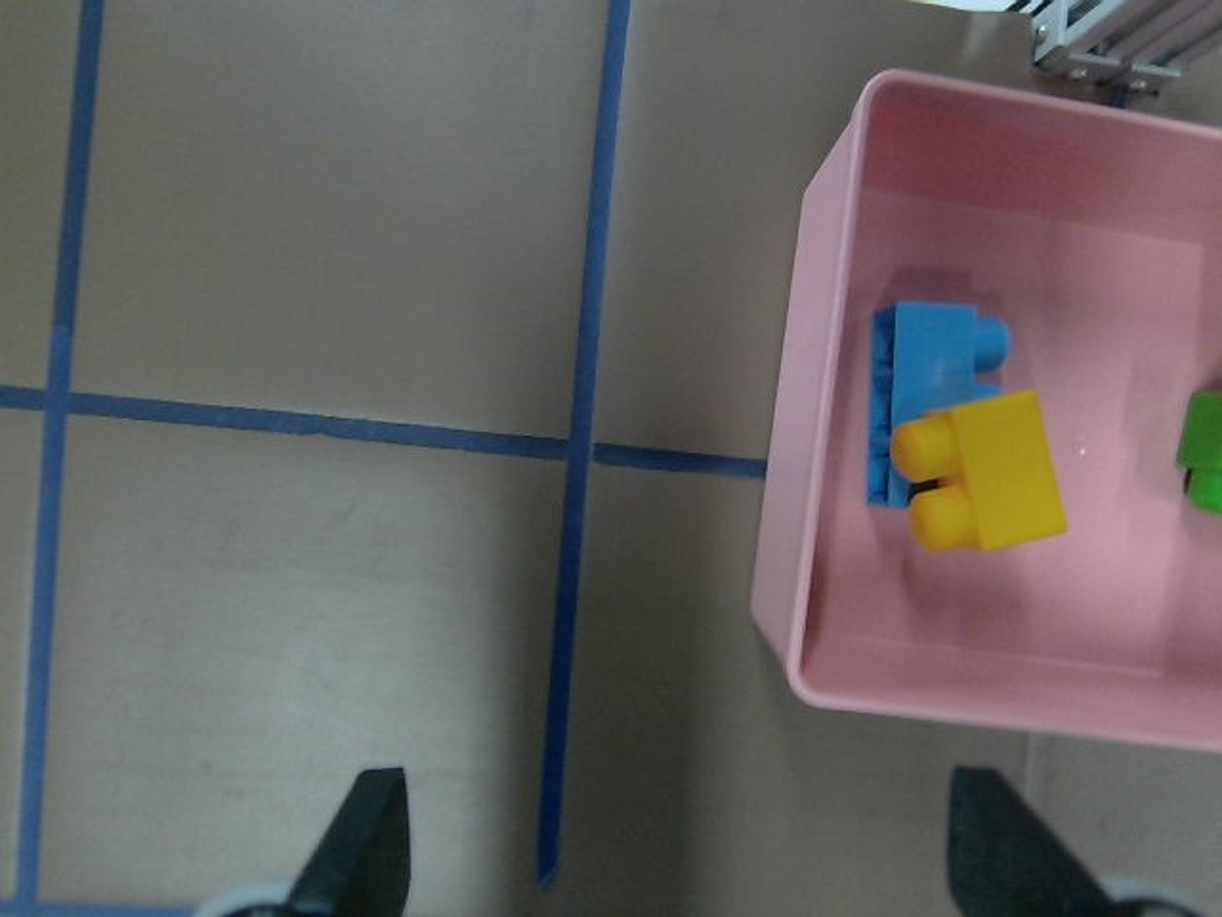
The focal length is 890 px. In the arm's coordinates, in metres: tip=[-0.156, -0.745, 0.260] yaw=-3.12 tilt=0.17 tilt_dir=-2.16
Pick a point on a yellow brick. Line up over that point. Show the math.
Yellow brick: pixel (986, 457)
Where the gripper would land: (594, 596)
Offset right in the image ≈ 0.159 m
Offset up in the image ≈ 0.062 m
Image right, in the arm's axes = (cos(yaw), sin(yaw)) = (cos(-3.12), sin(-3.12)) = (-1.000, -0.022)
Image up, in the arm's axes = (-sin(yaw), cos(yaw)) = (0.022, -1.000)
Move = offset right · image right + offset up · image up = 0.159 · (-1.000, -0.022) + 0.062 · (0.022, -1.000) = (-0.158, -0.065) m
New position = tip + move = (-0.156, -0.745) + (-0.158, -0.065) = (-0.314, -0.810) m
Length of the move = √((-0.158)² + (-0.065)²) = 0.171 m
Lined up before the move (within 0.02 m)? 0.171 ≥ 0.02, so no
